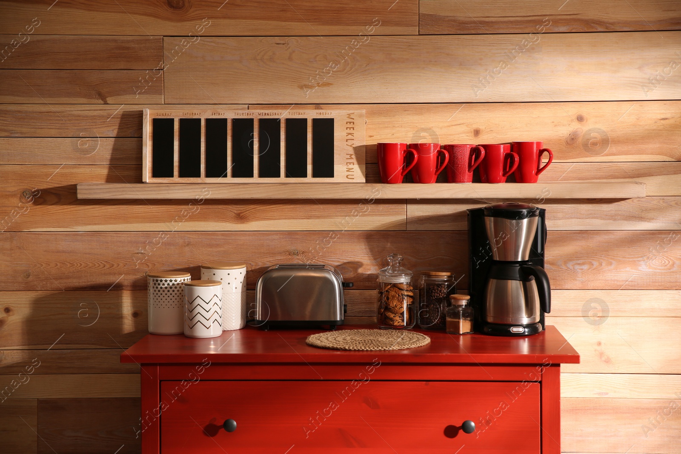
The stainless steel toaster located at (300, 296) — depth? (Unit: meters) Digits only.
1.889
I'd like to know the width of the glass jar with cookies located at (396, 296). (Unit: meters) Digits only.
0.095
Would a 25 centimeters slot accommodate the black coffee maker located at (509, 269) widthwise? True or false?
true
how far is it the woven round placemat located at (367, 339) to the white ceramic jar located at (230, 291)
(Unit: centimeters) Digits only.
39.6
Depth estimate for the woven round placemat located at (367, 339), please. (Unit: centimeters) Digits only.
177.5
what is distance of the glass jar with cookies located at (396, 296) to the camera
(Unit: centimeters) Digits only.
188.7
